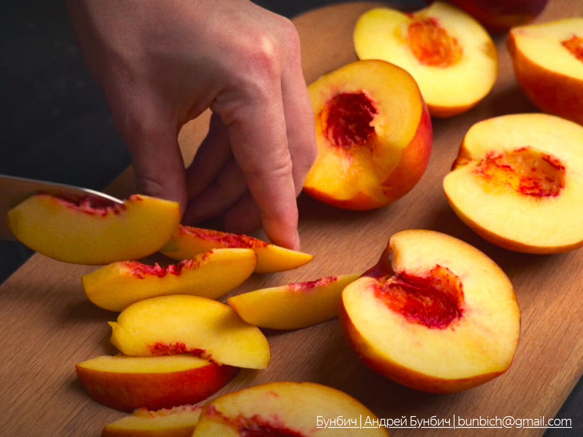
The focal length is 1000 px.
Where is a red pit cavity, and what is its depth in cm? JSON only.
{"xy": [424, 296], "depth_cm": 41.2}
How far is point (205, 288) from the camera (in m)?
0.42
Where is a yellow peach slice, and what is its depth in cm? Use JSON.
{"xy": [170, 278], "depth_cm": 41.4}
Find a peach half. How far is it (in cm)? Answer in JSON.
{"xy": [432, 313], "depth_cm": 40.9}
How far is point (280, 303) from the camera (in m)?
0.41
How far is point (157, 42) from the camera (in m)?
0.40
